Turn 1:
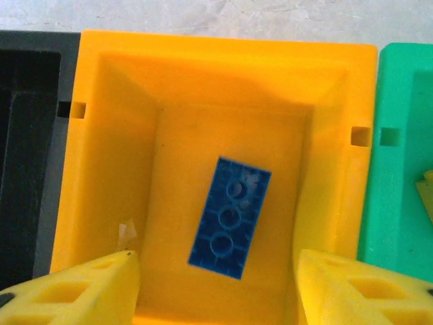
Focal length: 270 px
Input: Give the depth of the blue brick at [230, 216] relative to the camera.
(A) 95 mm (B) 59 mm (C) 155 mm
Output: C
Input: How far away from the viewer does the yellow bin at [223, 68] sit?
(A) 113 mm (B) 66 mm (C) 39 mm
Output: A
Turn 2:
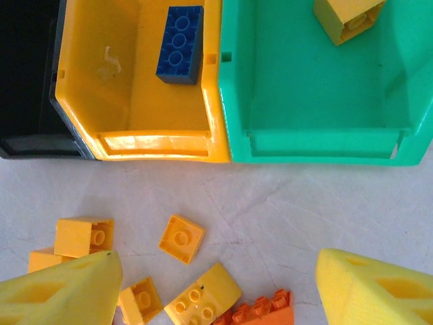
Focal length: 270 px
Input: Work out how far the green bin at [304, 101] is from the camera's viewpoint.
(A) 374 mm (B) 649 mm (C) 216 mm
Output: C
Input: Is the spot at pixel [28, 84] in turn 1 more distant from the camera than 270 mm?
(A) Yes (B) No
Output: B
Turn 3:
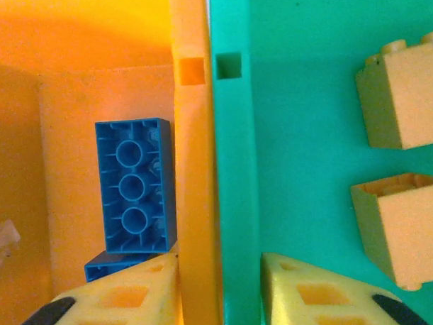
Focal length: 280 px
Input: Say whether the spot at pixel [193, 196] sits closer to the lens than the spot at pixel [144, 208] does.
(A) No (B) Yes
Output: B
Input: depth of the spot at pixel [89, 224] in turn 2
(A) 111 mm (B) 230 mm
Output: B
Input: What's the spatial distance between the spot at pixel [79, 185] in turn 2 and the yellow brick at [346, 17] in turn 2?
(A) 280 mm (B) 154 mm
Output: A
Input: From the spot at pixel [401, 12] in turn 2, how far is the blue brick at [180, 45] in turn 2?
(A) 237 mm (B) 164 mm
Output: B
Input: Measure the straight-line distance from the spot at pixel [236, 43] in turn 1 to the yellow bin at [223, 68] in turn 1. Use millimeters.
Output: 13 mm.
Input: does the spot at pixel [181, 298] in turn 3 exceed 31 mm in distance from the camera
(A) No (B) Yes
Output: B
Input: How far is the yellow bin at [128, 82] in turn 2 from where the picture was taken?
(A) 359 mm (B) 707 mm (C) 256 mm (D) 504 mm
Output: C
